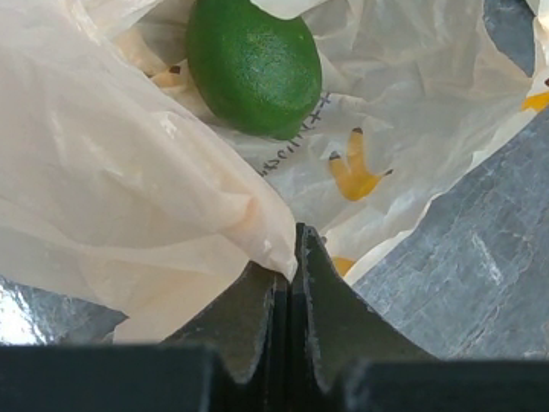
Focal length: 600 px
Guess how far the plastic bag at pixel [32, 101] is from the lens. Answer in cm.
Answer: 14.9 centimetres
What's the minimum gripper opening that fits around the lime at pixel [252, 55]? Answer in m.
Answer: 0.077 metres
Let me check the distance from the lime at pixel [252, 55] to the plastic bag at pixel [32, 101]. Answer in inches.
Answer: 6.0 inches
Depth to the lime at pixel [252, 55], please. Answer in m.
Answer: 0.290 metres
